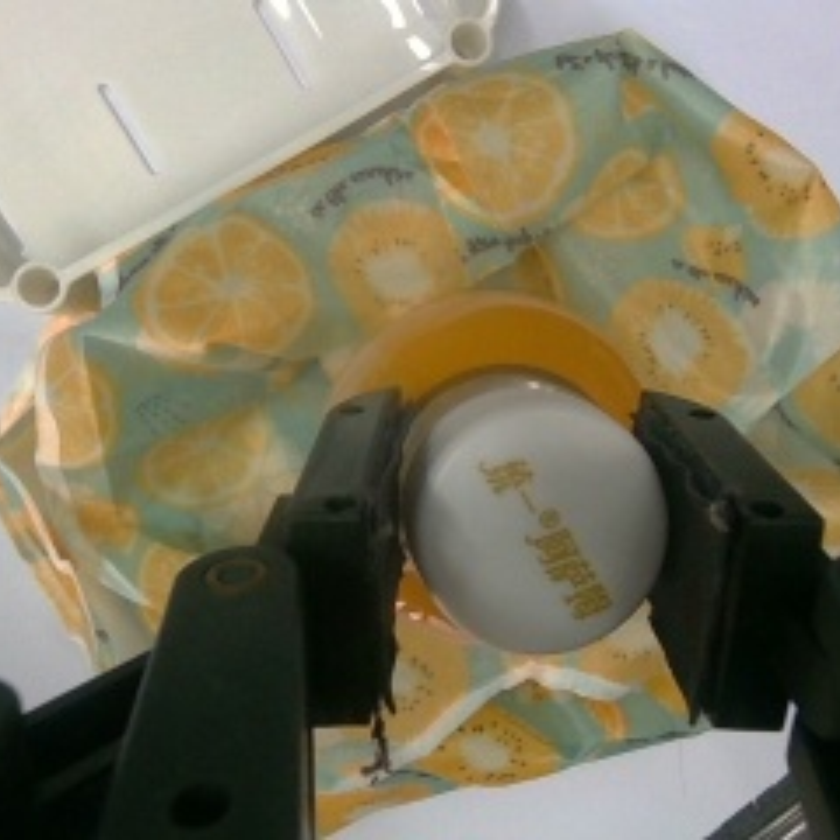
**For someone facing the lens head-on, which arm, right or left, would have to reach across their body to touch the white tray located at 50,120? Answer in JSON.**
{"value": "left"}

**Suppose the image is mirrored across its horizontal midline. Is the fruit cloth located at 572,183 then right or left of centre? Answer in JSON.**
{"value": "right"}

**A crop window starts centred on the image; to move it farther from the fruit cloth located at 572,183, should it slide left or right? Answer in JSON.**
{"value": "left"}

